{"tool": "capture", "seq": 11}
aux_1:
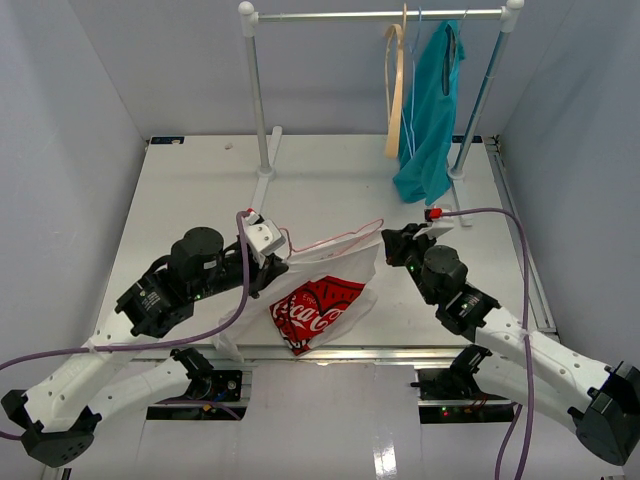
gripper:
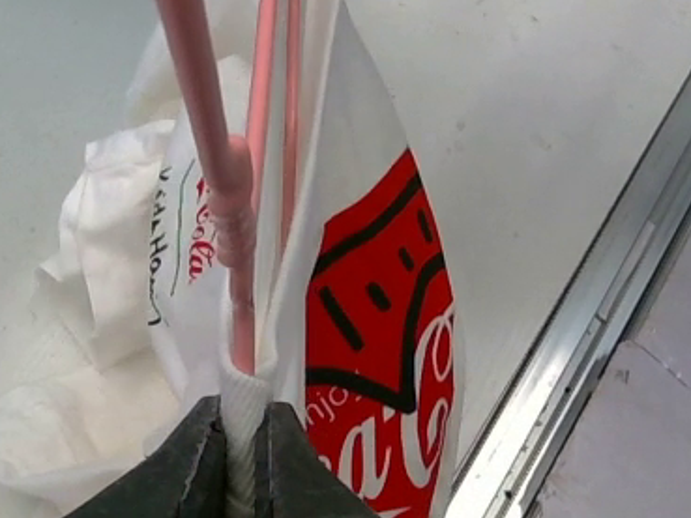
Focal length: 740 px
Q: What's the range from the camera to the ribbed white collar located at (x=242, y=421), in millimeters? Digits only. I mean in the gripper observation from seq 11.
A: 129
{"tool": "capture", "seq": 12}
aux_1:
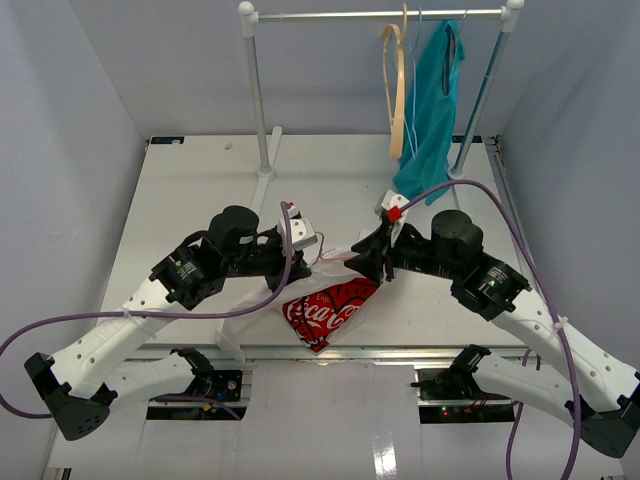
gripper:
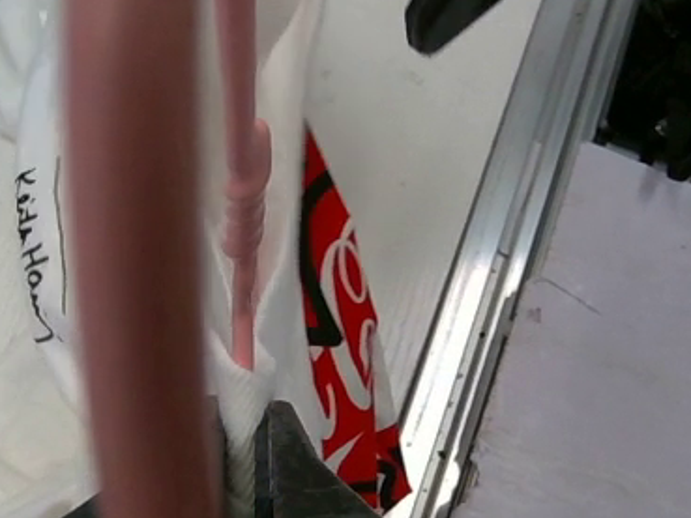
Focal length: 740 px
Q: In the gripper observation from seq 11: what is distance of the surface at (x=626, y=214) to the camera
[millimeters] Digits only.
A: 478
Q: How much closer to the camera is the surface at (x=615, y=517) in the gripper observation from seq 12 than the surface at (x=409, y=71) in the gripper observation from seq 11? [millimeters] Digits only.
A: 109
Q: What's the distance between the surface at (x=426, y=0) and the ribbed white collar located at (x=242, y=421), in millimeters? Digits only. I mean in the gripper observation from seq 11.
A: 455
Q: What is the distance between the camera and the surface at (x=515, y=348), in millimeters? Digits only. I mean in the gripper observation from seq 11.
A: 437
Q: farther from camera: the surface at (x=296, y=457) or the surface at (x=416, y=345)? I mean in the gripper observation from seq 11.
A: surface at (x=416, y=345)
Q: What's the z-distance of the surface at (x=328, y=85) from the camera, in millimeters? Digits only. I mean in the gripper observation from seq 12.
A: 445
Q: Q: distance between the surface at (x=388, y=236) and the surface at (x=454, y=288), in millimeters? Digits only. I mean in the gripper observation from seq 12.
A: 47
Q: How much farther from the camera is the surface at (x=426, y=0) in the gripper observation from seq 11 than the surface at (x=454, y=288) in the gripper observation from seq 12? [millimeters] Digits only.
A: 107
